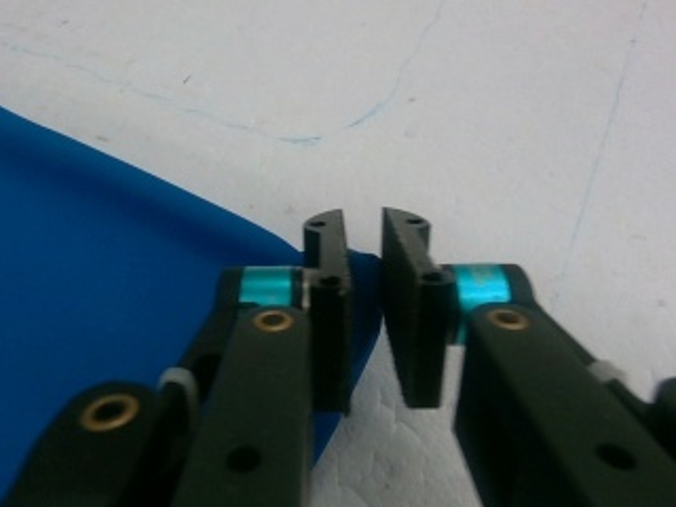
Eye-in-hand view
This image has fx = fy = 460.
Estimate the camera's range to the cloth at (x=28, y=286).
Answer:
0.132 metres.
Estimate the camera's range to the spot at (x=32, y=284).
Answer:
0.133 metres.
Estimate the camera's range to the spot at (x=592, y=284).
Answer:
0.128 metres.
